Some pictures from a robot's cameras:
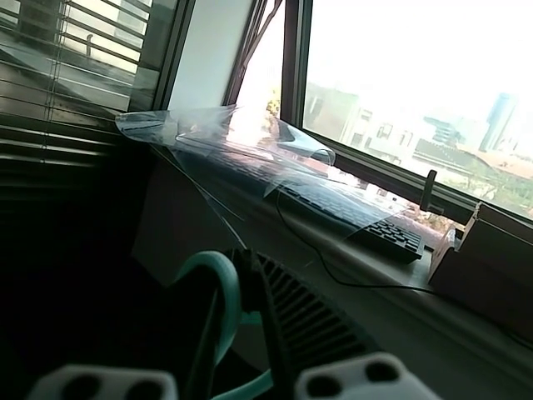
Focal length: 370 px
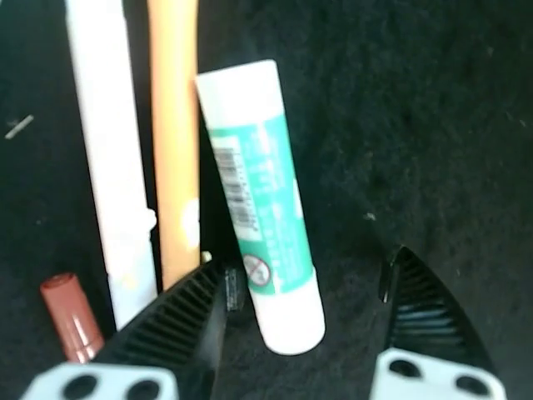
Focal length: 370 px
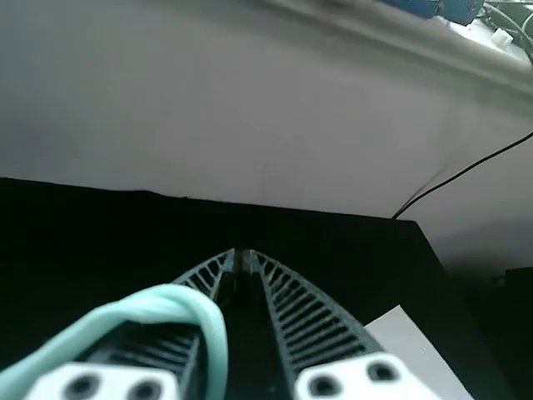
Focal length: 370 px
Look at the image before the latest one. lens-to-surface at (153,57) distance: 108 millimeters
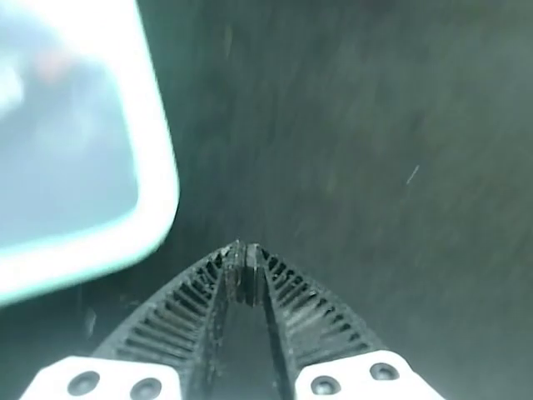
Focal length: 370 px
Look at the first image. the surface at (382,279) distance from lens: 434 millimeters
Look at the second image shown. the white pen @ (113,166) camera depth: 114 millimeters
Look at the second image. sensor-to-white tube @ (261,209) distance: 111 millimeters
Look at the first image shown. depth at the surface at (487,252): 391 millimeters
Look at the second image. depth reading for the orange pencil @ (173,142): 113 millimeters
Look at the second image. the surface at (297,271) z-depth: 120 millimeters
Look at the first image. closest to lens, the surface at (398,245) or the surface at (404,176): The surface at (398,245)
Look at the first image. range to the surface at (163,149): 592 millimeters
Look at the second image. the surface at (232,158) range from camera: 108 millimeters
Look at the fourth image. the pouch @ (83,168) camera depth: 147 millimeters
